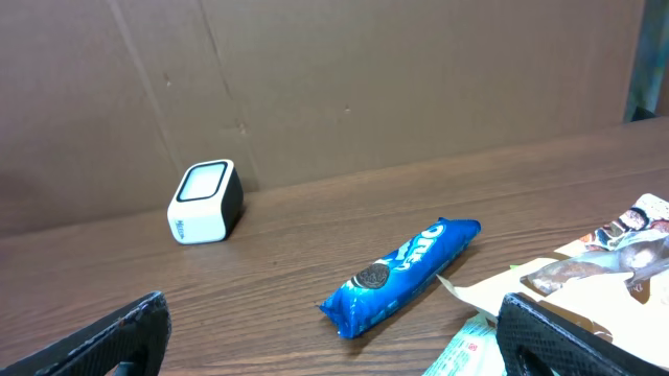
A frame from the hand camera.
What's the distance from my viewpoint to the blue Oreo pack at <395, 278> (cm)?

31.6

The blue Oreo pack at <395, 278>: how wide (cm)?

5.1

